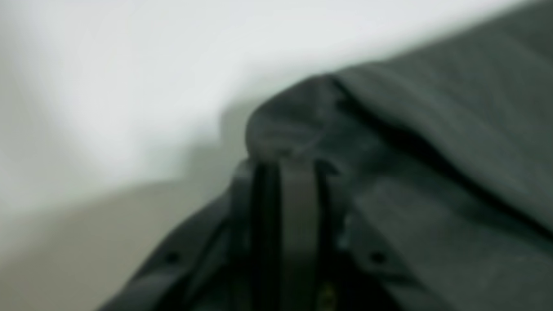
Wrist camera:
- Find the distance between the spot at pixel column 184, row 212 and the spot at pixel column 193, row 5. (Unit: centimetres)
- 6.4 cm.
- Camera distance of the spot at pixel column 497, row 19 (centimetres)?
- 14.6 cm.
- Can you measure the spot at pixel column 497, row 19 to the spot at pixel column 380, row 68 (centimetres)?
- 4.3 cm.
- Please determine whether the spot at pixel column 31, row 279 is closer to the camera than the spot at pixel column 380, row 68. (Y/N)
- Y.
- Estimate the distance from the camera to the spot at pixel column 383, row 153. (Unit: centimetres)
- 13.1 cm.
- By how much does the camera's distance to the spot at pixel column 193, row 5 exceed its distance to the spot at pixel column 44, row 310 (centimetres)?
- 2.8 cm.
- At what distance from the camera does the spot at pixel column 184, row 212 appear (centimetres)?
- 12.3 cm.
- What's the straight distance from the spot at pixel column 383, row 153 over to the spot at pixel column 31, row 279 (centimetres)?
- 10.4 cm.
